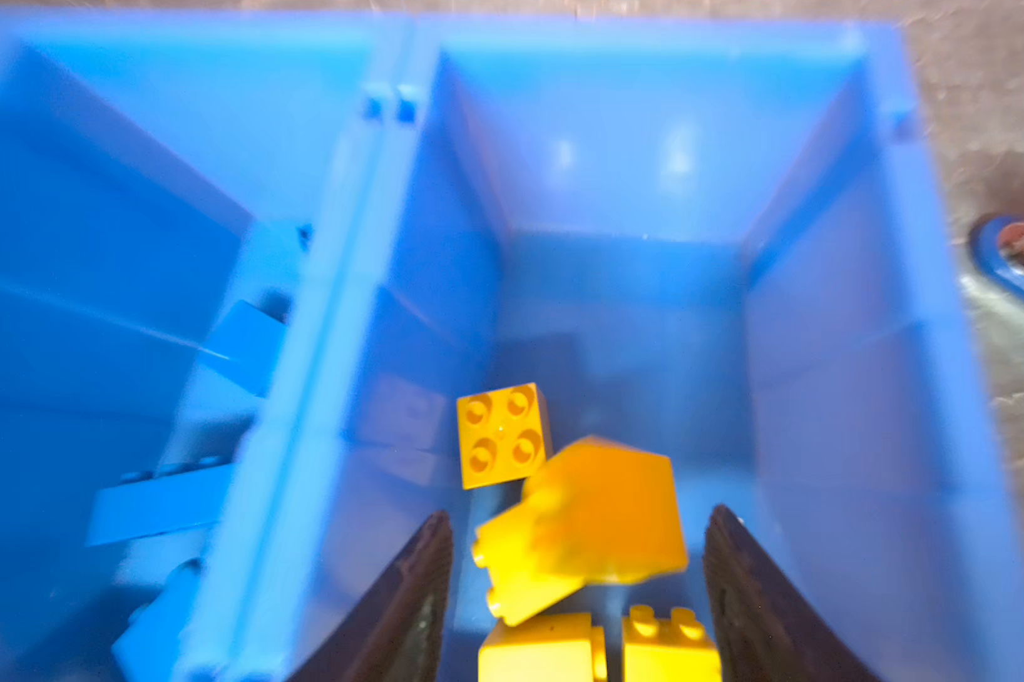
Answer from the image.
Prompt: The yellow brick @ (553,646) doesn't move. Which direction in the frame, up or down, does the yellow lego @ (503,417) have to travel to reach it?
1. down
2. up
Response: 1. down

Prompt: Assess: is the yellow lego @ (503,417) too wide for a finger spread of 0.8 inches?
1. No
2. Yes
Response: 2. Yes

